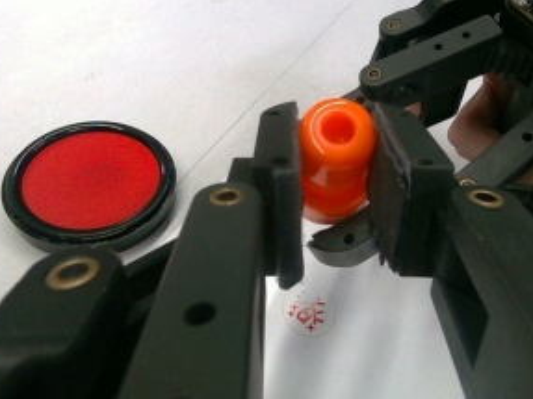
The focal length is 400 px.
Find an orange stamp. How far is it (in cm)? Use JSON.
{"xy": [337, 160], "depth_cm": 10.0}
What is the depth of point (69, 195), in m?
0.169
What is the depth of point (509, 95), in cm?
17.0
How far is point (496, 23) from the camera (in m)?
0.140
